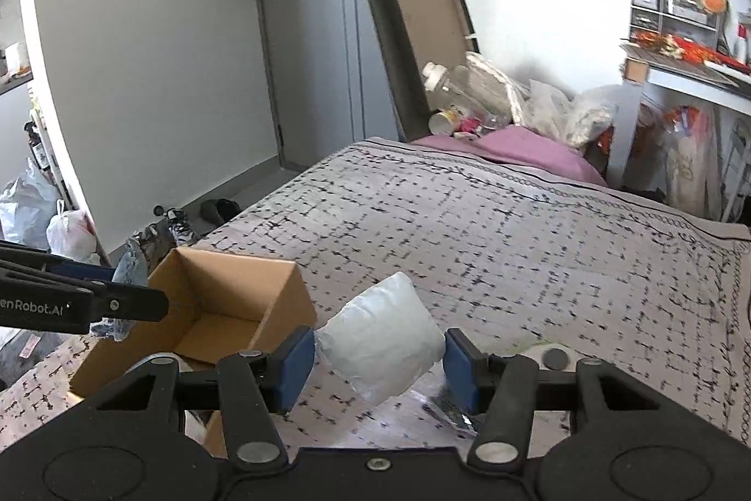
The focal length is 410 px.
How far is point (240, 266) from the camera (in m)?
0.392
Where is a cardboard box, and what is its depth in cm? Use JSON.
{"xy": [229, 302], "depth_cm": 42.7}
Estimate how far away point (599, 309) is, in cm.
39.6
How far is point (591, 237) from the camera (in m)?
0.509
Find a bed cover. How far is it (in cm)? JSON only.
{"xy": [516, 255], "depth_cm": 50.2}
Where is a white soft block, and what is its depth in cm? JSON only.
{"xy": [383, 341], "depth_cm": 13.6}
